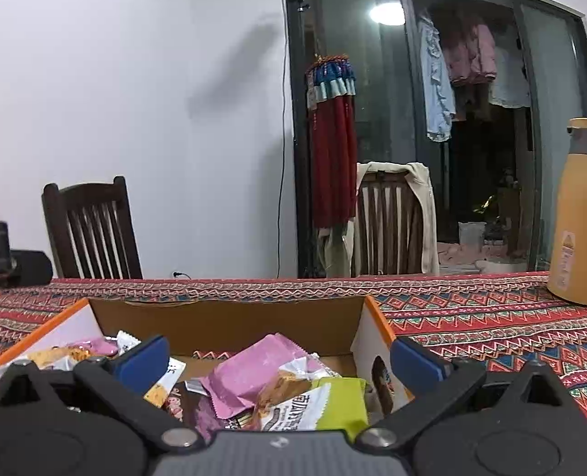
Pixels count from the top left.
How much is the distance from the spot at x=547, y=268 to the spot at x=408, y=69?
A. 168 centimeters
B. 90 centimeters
A
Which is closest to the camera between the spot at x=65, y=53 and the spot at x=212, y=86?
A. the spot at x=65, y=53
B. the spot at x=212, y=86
A
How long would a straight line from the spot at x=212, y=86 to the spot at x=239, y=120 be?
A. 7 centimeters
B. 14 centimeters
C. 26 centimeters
C
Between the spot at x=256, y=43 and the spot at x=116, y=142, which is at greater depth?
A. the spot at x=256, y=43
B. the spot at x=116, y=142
A
